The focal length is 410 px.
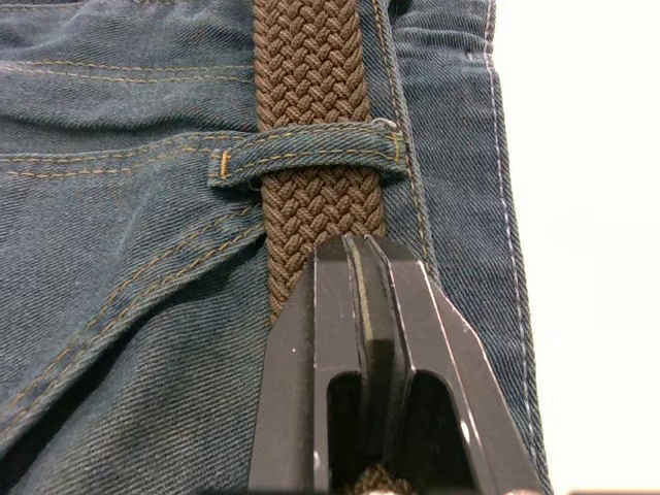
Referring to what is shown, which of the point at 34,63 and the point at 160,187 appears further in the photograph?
the point at 34,63

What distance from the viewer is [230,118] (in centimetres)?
12.1

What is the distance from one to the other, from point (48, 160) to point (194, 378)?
0.09 metres

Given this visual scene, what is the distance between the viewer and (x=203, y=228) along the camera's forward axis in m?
0.10

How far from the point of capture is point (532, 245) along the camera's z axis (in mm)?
116

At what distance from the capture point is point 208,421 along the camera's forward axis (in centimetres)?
8.5

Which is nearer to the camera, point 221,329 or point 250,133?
point 221,329

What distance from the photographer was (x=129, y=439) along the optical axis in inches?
3.12

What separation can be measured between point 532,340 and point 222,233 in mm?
82

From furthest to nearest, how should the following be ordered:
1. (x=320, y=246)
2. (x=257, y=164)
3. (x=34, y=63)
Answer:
1. (x=34, y=63)
2. (x=257, y=164)
3. (x=320, y=246)

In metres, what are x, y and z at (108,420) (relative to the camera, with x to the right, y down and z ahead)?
(-0.044, 0.035, 0.081)

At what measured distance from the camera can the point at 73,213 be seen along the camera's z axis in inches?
4.56

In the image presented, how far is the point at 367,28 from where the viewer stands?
0.12m

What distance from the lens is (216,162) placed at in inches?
4.30

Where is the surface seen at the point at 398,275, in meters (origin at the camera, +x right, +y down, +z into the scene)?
(0.012, 0.005, 0.068)

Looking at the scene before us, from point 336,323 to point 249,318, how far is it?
4.5 cm

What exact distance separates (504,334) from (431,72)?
0.09 m
